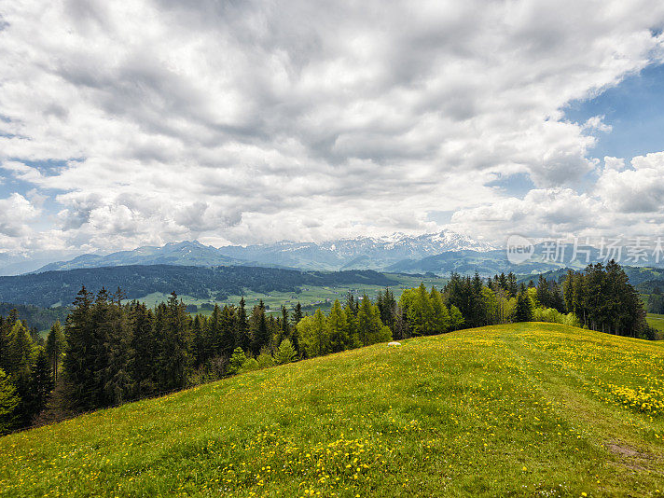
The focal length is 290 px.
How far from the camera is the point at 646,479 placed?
9.92m

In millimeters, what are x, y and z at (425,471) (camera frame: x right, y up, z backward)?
(3958, -9370, -11840)

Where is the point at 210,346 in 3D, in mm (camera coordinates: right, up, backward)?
(-30583, -25114, -73707)

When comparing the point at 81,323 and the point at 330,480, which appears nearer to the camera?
the point at 330,480

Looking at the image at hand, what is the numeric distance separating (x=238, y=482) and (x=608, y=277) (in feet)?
321

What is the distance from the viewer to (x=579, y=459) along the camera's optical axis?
38.1ft

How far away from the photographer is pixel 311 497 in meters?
10.9

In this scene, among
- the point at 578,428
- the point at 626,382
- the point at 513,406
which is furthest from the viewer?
the point at 626,382

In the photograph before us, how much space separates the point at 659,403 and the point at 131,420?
36635 mm

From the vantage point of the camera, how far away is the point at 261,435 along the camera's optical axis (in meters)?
16.7

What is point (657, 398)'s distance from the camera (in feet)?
57.1

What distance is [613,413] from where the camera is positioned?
15.9 meters

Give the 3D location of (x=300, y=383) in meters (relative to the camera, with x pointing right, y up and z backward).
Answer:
(-2.83, -12.74, -26.86)

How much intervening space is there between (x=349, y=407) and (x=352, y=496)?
26.9ft

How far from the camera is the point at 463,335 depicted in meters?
54.8

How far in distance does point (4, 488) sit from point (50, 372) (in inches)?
2444

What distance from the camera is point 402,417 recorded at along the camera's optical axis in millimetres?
16614

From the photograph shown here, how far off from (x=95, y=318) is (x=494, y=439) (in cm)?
5391

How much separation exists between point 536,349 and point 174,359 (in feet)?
199

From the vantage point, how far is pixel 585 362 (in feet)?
86.4

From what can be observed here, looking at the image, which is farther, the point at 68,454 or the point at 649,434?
the point at 68,454

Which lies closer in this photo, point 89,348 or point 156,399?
point 156,399

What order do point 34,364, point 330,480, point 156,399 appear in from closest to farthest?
1. point 330,480
2. point 156,399
3. point 34,364
